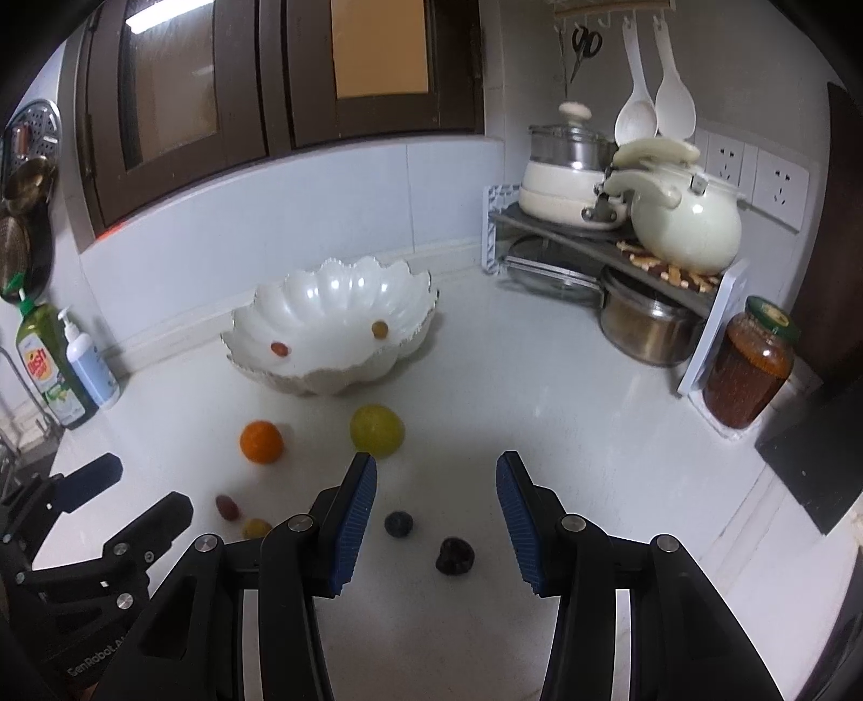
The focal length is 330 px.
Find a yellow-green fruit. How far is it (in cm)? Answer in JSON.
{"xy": [377, 430], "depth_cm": 28.3}
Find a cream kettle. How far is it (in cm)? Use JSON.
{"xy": [682, 221], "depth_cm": 26.7}
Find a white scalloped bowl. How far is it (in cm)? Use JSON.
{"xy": [329, 291], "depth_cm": 49.8}
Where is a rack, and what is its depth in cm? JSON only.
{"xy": [609, 242], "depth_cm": 37.9}
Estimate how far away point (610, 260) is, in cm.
34.8
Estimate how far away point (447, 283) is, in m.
0.572
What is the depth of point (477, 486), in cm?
27.5
